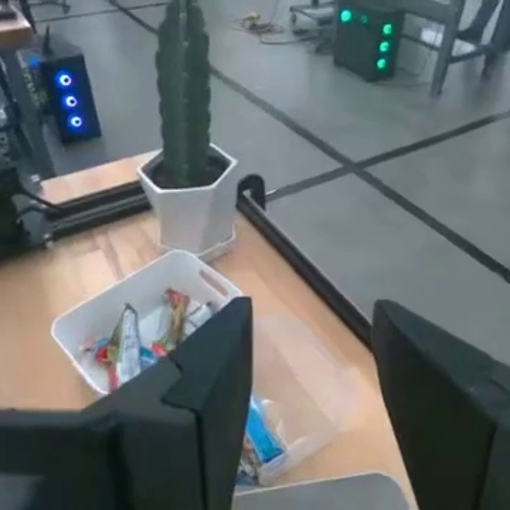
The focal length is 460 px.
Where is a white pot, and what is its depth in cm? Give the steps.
Location: (196, 210)
Edge pixels: (153, 208), (235, 199)
Apparent size = √((235 - 153)² + (208 - 199)²) = 82 px
Physical size ≈ 11.9 cm
Depth = focal length × physical size / apparent size = 460 × 11.9 / 82 = 66.8 cm
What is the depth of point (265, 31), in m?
4.58
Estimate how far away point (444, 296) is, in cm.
186.3
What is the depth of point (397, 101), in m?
3.36
